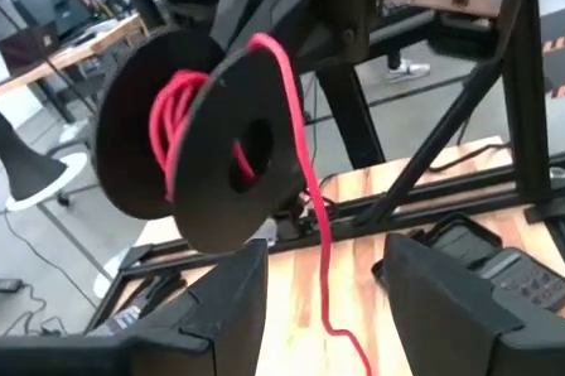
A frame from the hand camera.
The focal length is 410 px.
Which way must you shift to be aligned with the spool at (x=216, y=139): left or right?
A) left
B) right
A
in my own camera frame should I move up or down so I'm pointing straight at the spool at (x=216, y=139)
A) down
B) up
B
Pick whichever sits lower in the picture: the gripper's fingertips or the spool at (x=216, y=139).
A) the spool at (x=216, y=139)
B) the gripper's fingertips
B
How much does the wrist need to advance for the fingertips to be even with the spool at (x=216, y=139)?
1.4 cm
